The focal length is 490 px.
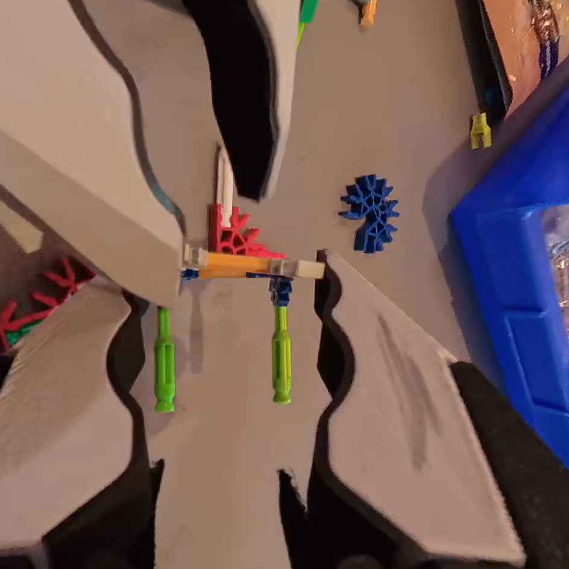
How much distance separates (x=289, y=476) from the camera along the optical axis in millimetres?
222

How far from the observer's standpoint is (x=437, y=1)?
281 mm

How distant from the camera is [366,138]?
9.80 inches

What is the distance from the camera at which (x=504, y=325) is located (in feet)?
0.981

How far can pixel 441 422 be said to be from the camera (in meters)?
0.082

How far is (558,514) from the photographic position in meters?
0.069

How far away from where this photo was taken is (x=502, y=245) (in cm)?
26.7

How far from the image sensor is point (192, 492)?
189 mm

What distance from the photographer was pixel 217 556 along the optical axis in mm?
199
